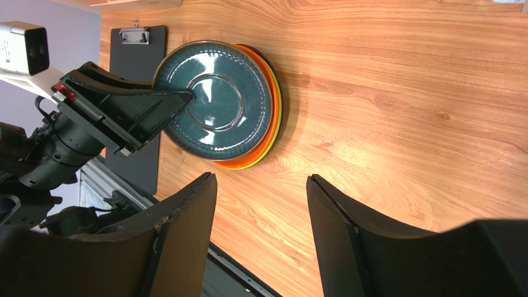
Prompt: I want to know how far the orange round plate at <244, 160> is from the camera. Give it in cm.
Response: 32.4 centimetres

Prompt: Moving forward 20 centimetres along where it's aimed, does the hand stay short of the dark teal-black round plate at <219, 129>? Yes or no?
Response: no

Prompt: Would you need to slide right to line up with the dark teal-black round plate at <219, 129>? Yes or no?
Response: no

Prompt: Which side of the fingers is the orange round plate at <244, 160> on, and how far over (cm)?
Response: left: 1.9 centimetres

